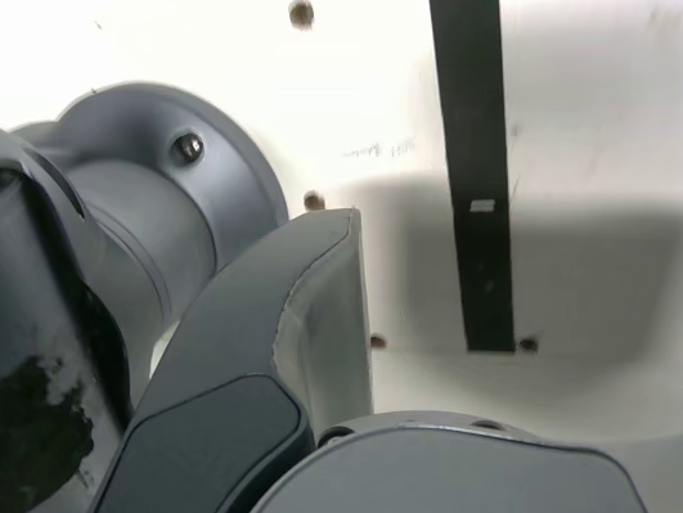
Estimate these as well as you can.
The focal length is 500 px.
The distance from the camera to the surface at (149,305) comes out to 156 millimetres.
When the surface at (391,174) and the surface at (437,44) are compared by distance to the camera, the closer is the surface at (437,44).
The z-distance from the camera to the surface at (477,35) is 150 millimetres.
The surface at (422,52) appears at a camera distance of 157 millimetres.
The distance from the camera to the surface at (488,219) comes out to 179 millimetres.
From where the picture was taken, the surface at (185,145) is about 180 millimetres away.
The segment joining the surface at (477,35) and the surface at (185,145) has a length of 104 millimetres.
